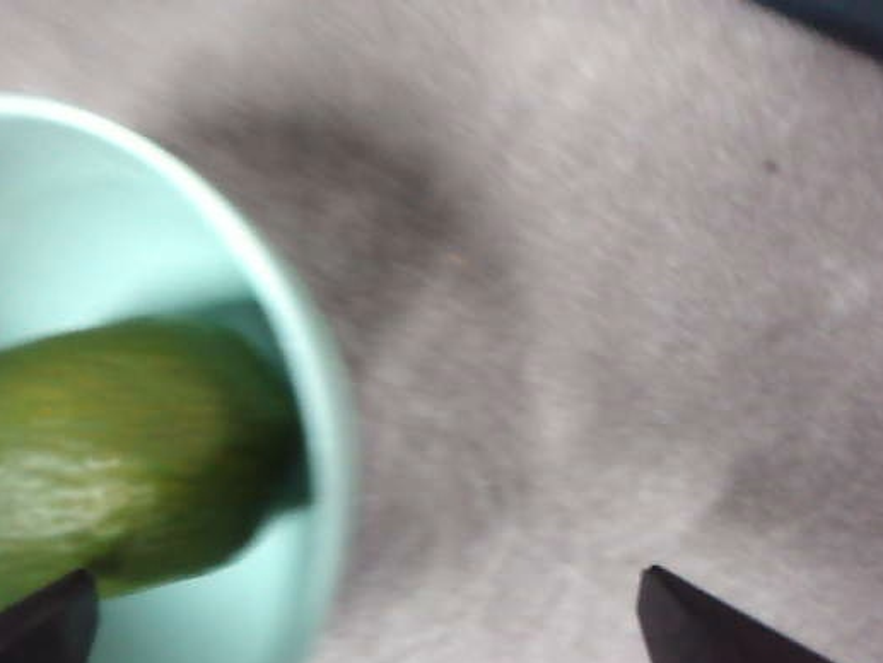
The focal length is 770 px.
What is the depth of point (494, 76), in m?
0.148
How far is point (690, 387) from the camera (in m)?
0.142
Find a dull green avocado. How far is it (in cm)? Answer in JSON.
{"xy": [122, 451], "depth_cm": 11.8}
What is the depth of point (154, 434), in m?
0.121
